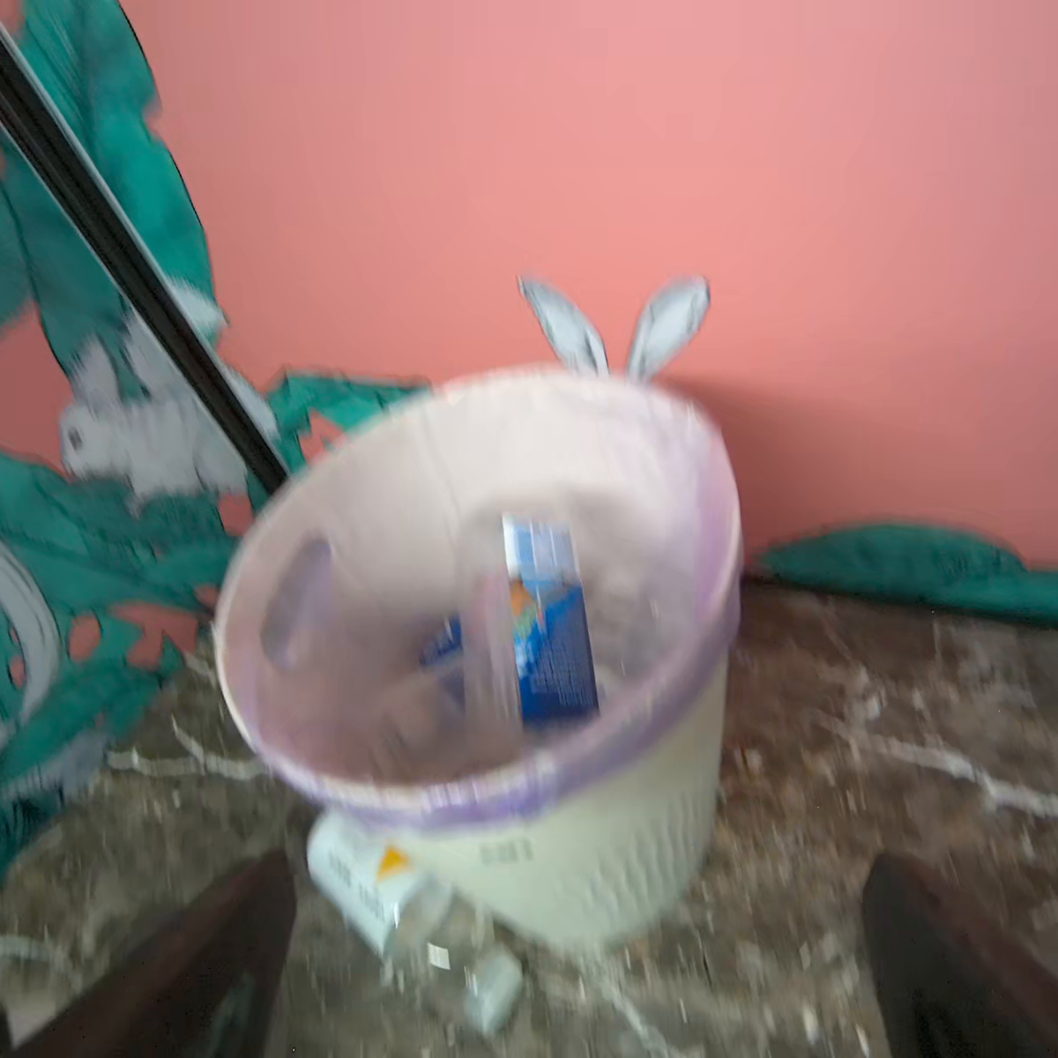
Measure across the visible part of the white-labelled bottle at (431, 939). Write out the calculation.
Real size ≈ 19.3 cm
Endpoints: (309, 836), (514, 1008)
Size in the image = √((514 - 309)² + (1008 - 836)²) = 268 px
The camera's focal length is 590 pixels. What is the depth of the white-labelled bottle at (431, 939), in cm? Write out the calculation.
Depth = focal length · real size / size in the image = 590 · 19.3 / 268 = 42.5 cm
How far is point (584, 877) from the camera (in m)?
0.31
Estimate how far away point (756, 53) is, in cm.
35.7
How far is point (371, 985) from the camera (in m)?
0.44
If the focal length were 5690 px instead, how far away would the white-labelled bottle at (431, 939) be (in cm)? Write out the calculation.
Depth = focal length · real size / size in the image = 5690 · 19.3 / 268 = 409.8 cm
